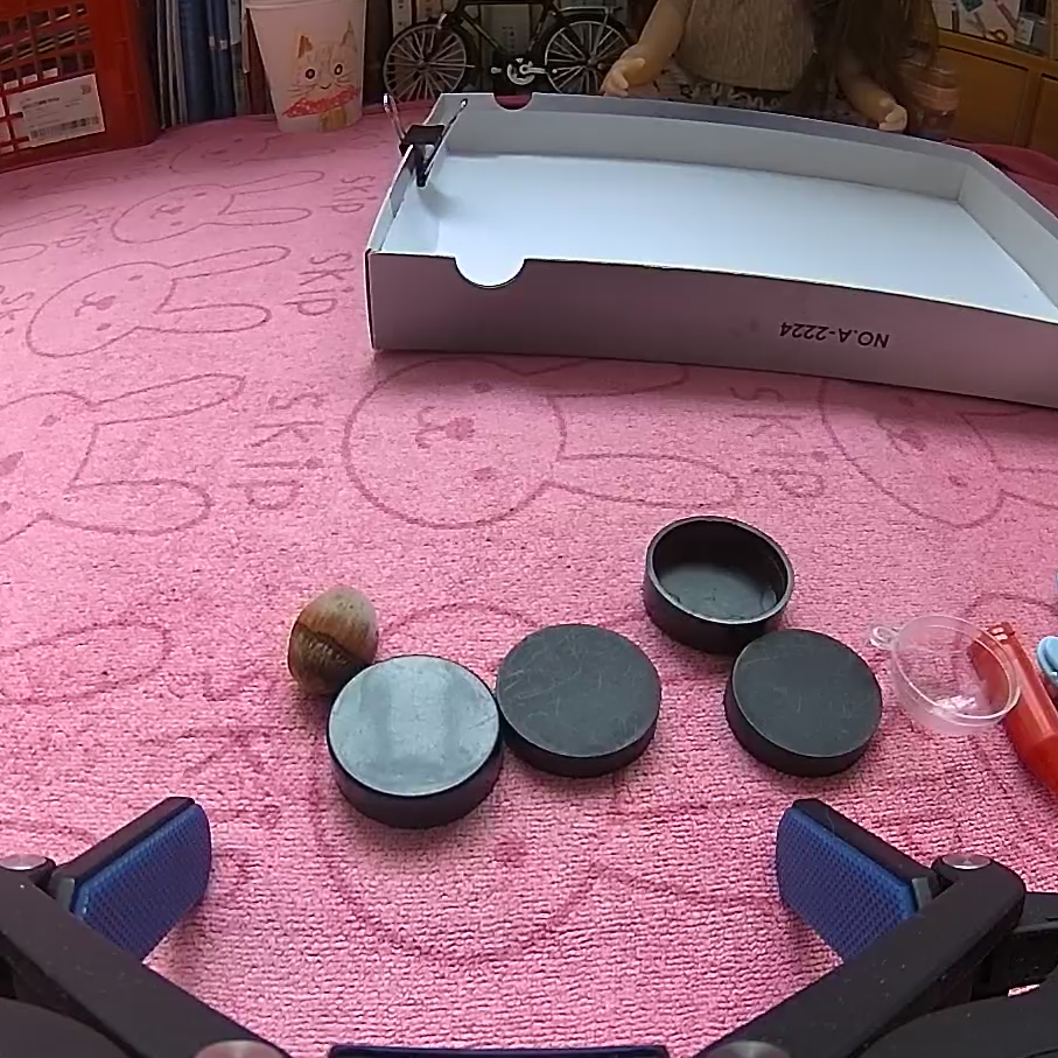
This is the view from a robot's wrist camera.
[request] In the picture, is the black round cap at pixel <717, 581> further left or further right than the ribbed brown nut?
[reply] right
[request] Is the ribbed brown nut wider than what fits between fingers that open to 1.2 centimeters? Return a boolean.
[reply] True
